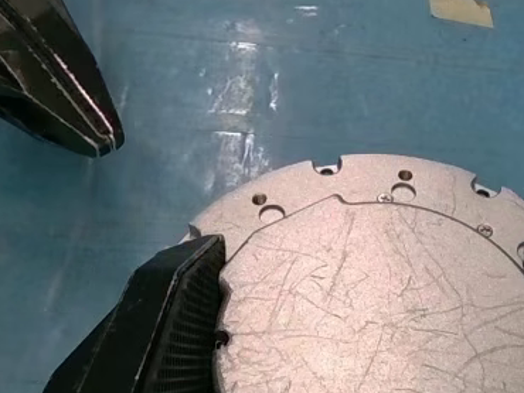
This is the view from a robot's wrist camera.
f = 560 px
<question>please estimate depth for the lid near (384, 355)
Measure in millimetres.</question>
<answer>about 80 millimetres</answer>
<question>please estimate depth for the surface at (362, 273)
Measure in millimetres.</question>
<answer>about 90 millimetres</answer>
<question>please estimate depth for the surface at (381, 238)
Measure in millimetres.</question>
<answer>about 94 millimetres</answer>
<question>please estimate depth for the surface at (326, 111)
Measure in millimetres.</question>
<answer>about 179 millimetres</answer>
